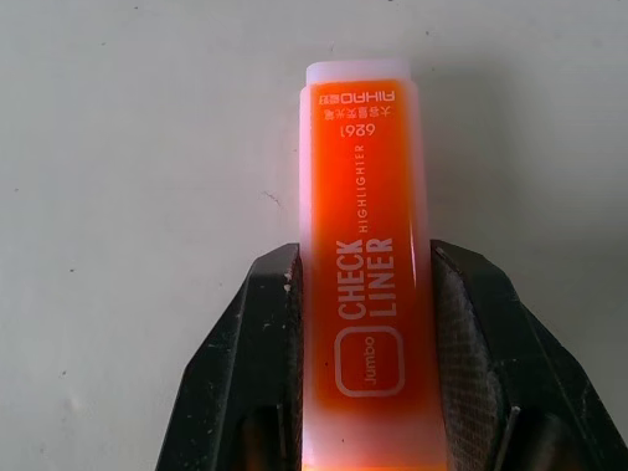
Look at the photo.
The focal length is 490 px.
**Question:** Estimate the distance between the camera and the spot at (135, 251). Measure in inches. Leave out the unit.
**Answer:** 4.3

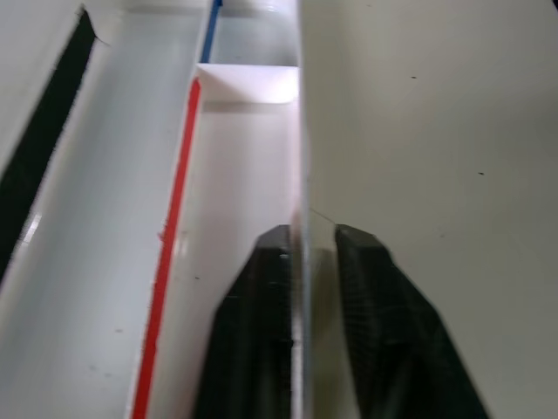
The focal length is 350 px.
**Question:** Estimate the distance between the camera and the spot at (124, 181). Measure in inches. Leave out the unit.
**Answer:** 4.5

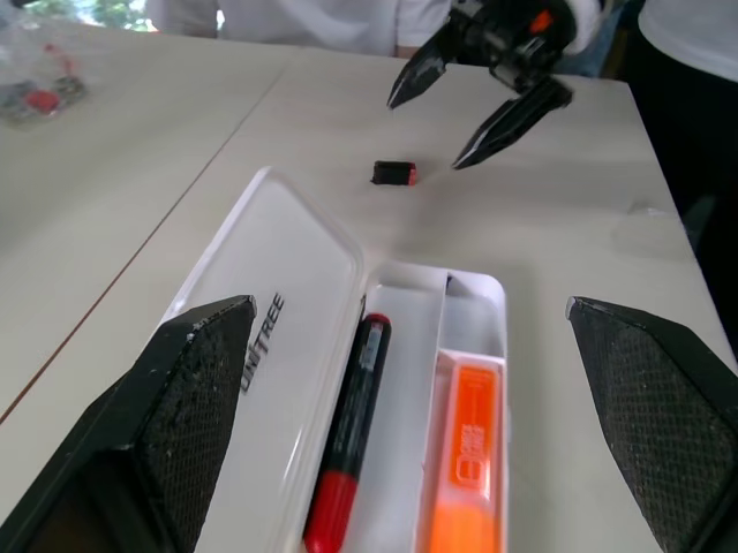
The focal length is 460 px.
**Question:** Estimate the distance between the camera and the spot at (100, 279). Measure in inches. Leave out the unit.
**Answer:** 11.7

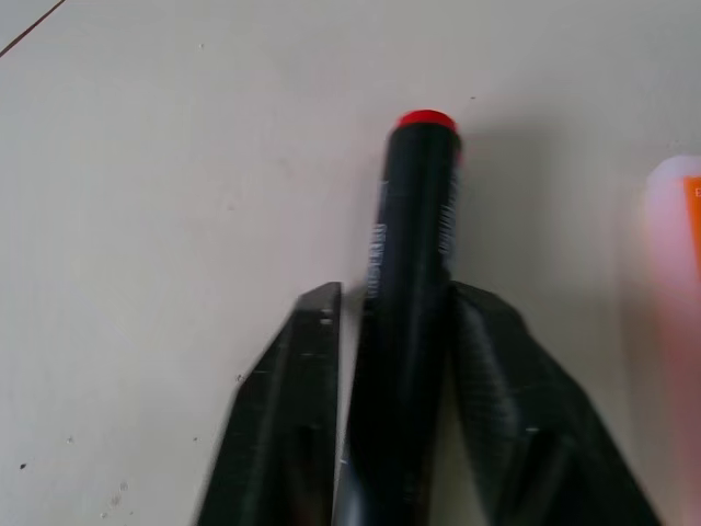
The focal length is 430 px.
**Question:** Estimate the distance between the camera and the spot at (388, 256). Measure in inches. Leave out the unit.
**Answer:** 3.6

